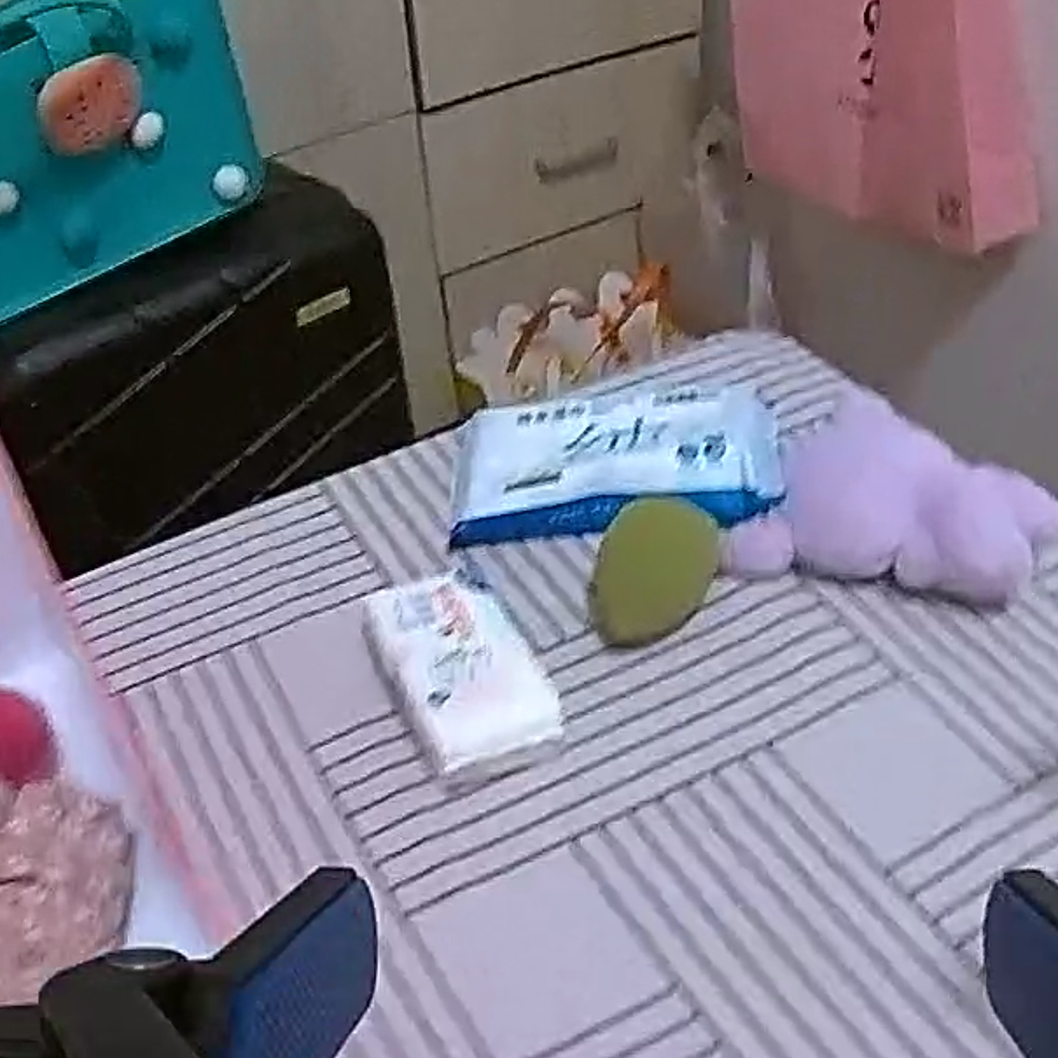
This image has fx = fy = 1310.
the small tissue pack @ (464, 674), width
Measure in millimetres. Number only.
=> 46
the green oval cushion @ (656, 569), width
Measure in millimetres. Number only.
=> 42
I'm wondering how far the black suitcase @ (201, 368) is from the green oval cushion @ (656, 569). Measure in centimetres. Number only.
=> 63.4
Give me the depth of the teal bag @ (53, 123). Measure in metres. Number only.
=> 0.785
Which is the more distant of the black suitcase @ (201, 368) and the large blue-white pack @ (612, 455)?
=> black suitcase
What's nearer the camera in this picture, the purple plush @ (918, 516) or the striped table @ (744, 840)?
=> striped table
